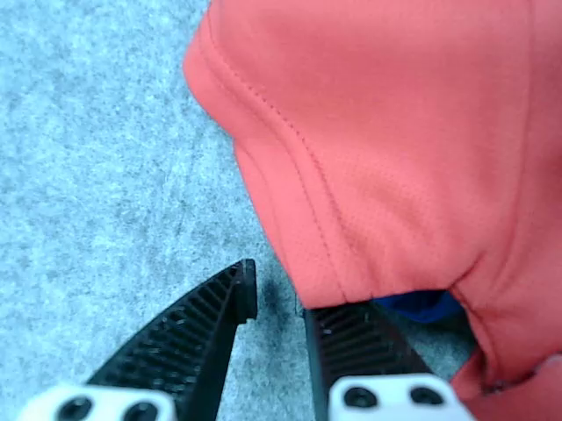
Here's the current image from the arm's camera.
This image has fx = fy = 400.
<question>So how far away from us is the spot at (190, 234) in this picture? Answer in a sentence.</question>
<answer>From the viewpoint of this photo, the spot at (190, 234) is 5.4 in away.</answer>
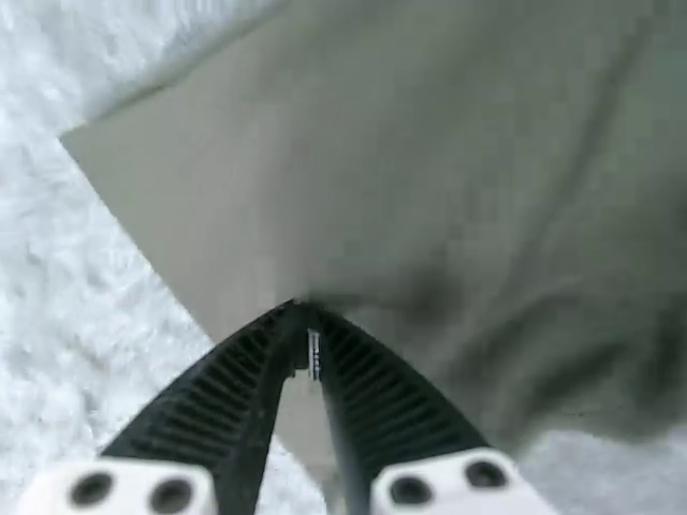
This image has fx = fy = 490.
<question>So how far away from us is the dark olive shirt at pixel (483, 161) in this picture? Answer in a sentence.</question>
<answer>From the viewpoint of this photo, the dark olive shirt at pixel (483, 161) is 5.3 in away.</answer>
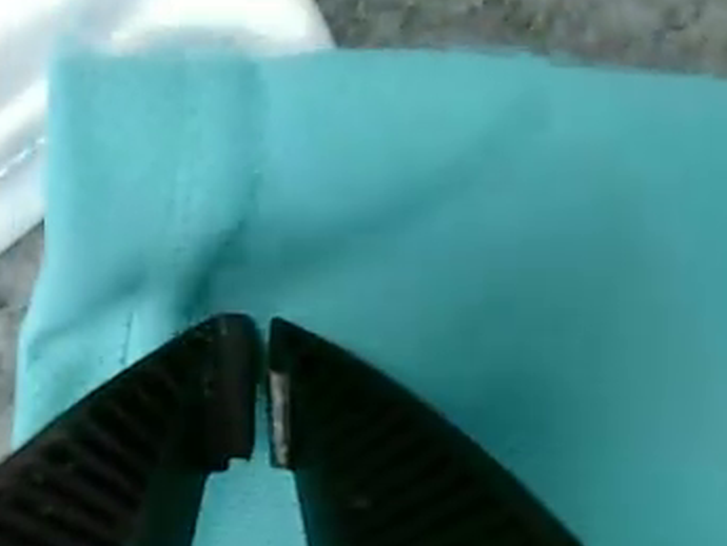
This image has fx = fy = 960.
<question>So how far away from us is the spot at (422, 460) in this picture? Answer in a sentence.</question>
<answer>From the viewpoint of this photo, the spot at (422, 460) is 4.0 in away.</answer>
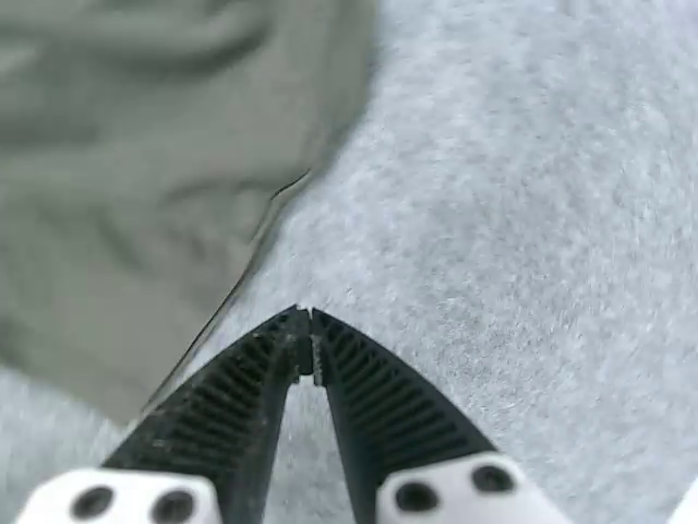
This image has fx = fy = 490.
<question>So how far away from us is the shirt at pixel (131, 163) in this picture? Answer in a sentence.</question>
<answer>From the viewpoint of this photo, the shirt at pixel (131, 163) is 8.2 in away.</answer>
